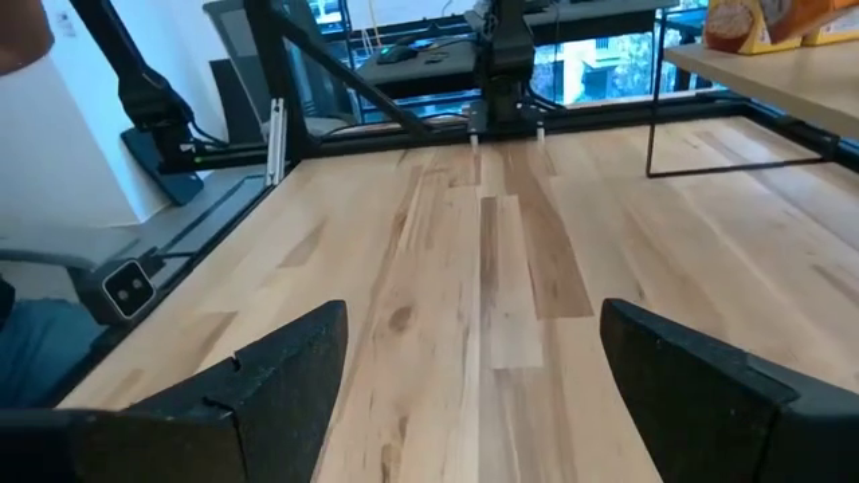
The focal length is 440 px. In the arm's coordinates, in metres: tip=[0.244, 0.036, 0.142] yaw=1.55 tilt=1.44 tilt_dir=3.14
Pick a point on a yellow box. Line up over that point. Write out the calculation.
Yellow box: pixel (734, 28)
Where the gripper would land: below the image
Gap right in the image ≈ 0.252 m
Gap up in the image ≈ 0.336 m
Image right, in the arm's axes = (cos(yaw), sin(yaw)) = (cos(1.55), sin(1.55)) = (0.021, 1.000)
Image up, in the arm's axes = (-sin(yaw), cos(yaw)) = (-1.000, 0.021)
Move = gap right × image right + gap up × image up = 0.252 × (0.021, 1.000) + 0.336 × (-1.000, 0.021) = (-0.331, 0.259) m
New position = tip + move = (0.244, 0.036) + (-0.331, 0.259) = (-0.087, 0.295) m
Distance to move = √((-0.331)² + 0.259²) = 0.420 m
Lined up before the move (within 0.02 m)? 0.420 ≥ 0.02, so no
